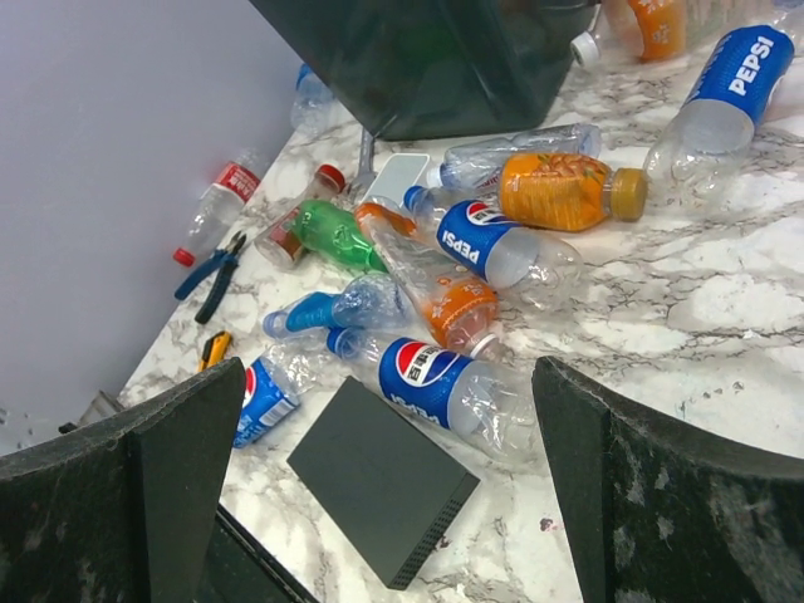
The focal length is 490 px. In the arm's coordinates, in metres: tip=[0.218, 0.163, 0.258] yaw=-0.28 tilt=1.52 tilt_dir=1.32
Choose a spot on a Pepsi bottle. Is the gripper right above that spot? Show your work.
Pepsi bottle: at (481, 401)
Spot straight below the gripper: (594, 528)
Offset right in the picture ~ -0.045 m
Offset up in the picture ~ 0.079 m
Picture right, in the arm's axes = (cos(yaw), sin(yaw)) = (cos(-0.28), sin(-0.28)) = (0.961, -0.276)
Picture up, in the arm's axes = (-sin(yaw), cos(yaw)) = (0.276, 0.961)
Move = offset right * picture right + offset up * picture up = -0.045 * (0.961, -0.276) + 0.079 * (0.276, 0.961) = (-0.021, 0.088) m
New position = tip + move = (0.218, 0.163) + (-0.021, 0.088) = (0.197, 0.251) m
Distance to move = sqrt((-0.021)**2 + 0.088**2) = 0.090 m
Lined up (within 0.02 m)? 0.090 >= 0.02, so no
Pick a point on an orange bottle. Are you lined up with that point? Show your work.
Orange bottle: at (557, 191)
Spot straight below the gripper: (594, 528)
Offset right in the picture ~ 0.042 m (measured in the arm's xy plane; from this camera angle, the point appears left of the landing spot)
Offset up in the picture ~ 0.246 m
Picture right, in the arm's axes = (cos(yaw), sin(yaw)) = (cos(-0.28), sin(-0.28)) = (0.961, -0.276)
Picture up, in the arm's axes = (-sin(yaw), cos(yaw)) = (0.276, 0.961)
Move = offset right * picture right + offset up * picture up = 0.042 * (0.961, -0.276) + 0.246 * (0.276, 0.961) = (0.108, 0.225) m
New position = tip + move = (0.218, 0.163) + (0.108, 0.225) = (0.326, 0.388) m
Distance to move = sqrt(0.108**2 + 0.225**2) = 0.250 m
Lined up (within 0.02 m)? 0.250 >= 0.02, so no
